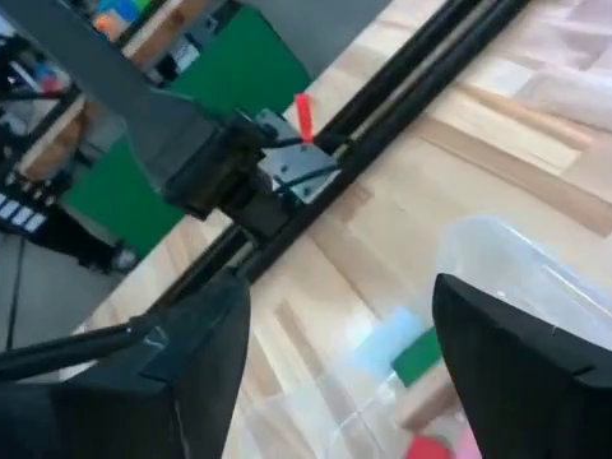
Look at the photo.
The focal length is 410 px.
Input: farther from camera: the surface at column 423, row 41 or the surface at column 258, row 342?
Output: the surface at column 423, row 41
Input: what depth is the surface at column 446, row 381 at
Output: approximately 24.4 centimeters
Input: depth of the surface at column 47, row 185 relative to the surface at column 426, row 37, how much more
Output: approximately 90.1 centimeters
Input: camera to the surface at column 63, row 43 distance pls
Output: approximately 30.7 centimeters
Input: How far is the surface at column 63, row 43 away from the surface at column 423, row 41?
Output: approximately 34.2 centimeters
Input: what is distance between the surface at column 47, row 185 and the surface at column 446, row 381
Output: approximately 144.9 centimeters
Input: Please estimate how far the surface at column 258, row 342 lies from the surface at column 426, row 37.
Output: approximately 36.0 centimeters
